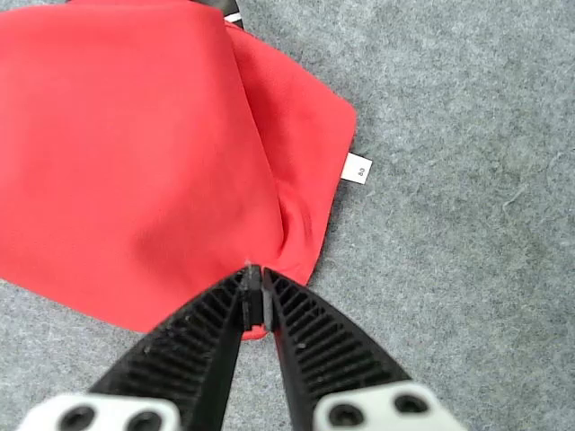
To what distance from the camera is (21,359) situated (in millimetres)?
276

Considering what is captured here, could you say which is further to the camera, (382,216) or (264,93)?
(382,216)

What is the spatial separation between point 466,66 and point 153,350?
249 mm

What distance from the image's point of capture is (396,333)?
0.267 meters

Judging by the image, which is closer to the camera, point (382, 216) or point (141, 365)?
point (141, 365)

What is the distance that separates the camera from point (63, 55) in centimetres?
17.2

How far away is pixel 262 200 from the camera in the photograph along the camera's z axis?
0.694 feet

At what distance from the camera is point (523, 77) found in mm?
253

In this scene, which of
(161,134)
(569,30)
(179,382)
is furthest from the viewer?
(569,30)

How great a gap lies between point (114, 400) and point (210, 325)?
0.032 metres

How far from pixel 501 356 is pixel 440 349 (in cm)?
3.9

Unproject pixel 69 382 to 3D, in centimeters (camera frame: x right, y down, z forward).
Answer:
(-13.9, 11.5, 27.6)

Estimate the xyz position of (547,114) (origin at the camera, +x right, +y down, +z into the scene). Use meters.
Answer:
(0.168, -0.060, 0.254)

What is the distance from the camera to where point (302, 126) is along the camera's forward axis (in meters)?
0.222

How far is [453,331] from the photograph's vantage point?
266 mm

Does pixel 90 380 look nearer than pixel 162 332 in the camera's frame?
No

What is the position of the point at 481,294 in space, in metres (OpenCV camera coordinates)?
(0.131, 0.054, 0.264)

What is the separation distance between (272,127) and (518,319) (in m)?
0.200

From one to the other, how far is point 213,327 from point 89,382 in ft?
0.729

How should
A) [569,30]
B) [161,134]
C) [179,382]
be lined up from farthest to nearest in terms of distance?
[569,30] > [161,134] > [179,382]

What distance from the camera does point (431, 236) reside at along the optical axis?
0.262 meters

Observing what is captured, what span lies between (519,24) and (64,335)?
1.155ft

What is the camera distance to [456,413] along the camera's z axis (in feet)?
0.883
